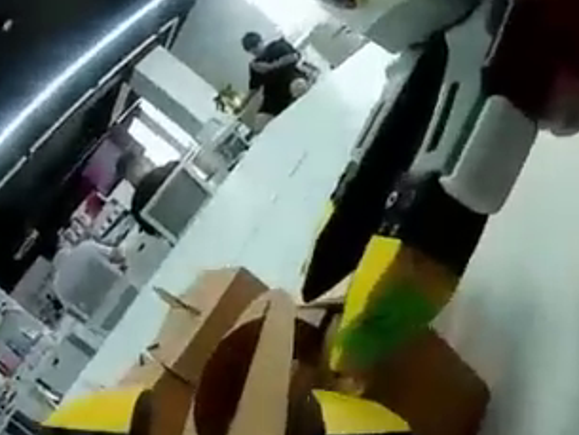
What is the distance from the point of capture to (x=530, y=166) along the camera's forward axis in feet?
0.792

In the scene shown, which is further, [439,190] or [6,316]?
[6,316]

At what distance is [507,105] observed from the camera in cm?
10.5

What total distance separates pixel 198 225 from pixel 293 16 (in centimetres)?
426.6

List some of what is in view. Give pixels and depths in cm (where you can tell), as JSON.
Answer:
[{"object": "open box", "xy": [416, 388], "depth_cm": 14.1}, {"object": "white desk", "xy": [568, 350]}]

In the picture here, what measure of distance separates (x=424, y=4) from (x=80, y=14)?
3.901m

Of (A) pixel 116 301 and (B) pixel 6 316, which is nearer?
(A) pixel 116 301

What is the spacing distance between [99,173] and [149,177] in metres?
0.879

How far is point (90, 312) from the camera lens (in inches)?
98.21

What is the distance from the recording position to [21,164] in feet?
13.348

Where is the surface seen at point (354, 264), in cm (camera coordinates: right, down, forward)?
(3.1, 2.2, 18.8)

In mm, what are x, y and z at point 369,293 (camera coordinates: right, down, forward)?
(26, 24, 124)

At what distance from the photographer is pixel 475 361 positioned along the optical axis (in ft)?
0.606

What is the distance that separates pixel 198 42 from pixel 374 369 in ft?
19.522

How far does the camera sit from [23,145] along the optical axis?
152.33 inches

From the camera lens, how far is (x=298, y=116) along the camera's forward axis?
1.021 m

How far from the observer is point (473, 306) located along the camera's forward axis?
0.212m

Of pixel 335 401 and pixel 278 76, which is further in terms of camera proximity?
pixel 278 76
